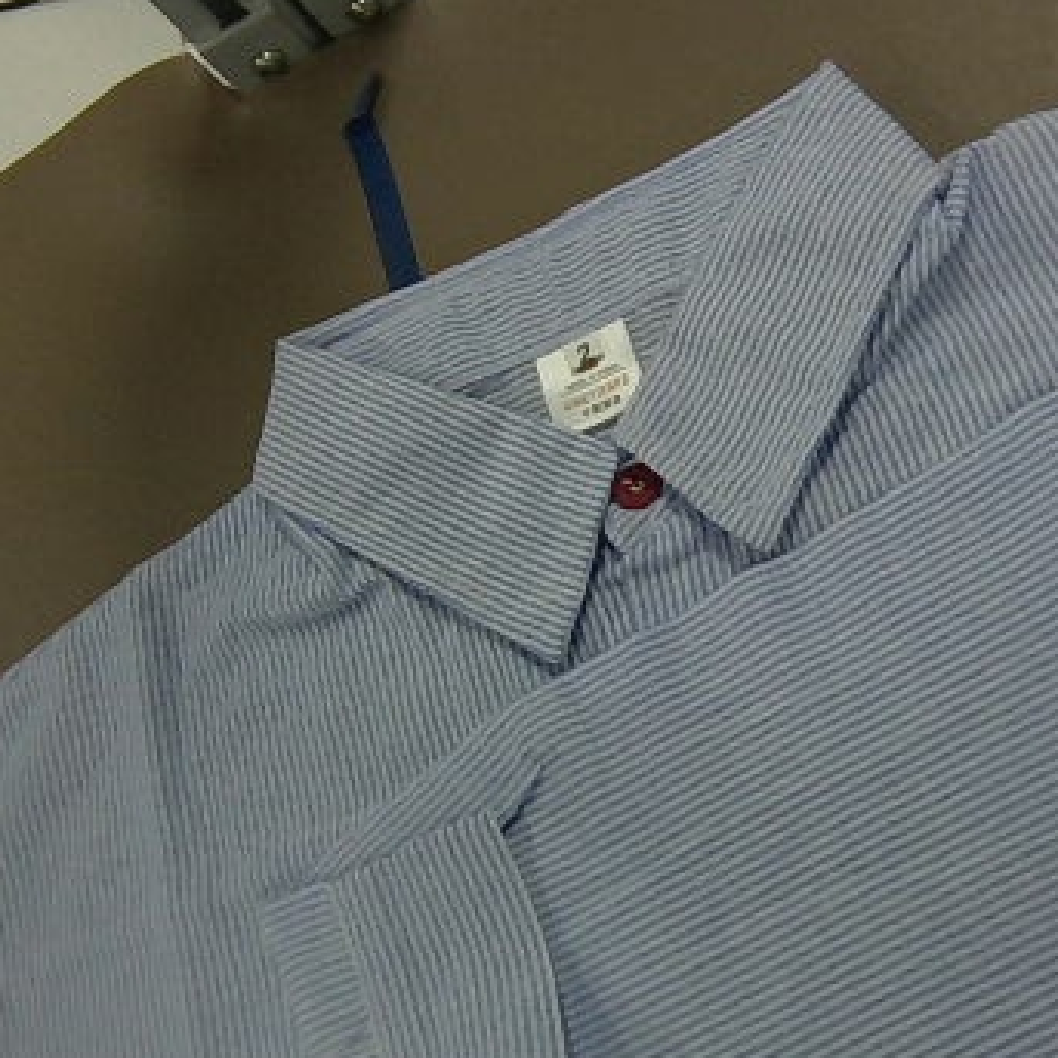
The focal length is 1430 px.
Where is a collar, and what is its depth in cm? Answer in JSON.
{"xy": [778, 229], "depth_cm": 34.2}
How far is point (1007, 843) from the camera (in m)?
0.29
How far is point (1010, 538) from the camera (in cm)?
31.1
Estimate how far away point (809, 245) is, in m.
0.34
